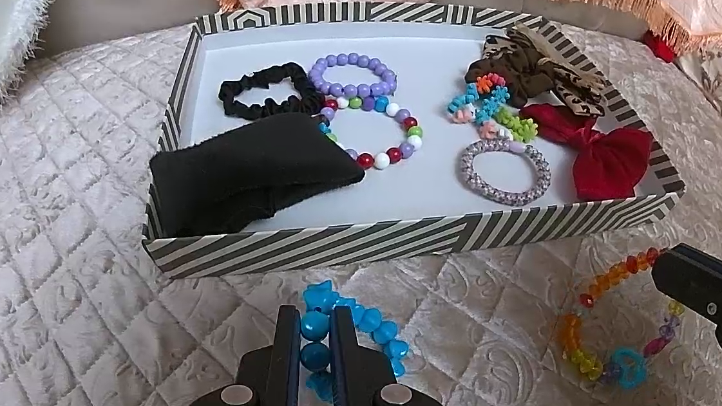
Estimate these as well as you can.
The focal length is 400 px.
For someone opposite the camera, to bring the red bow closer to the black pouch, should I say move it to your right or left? right
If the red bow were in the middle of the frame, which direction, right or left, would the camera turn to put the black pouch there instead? left
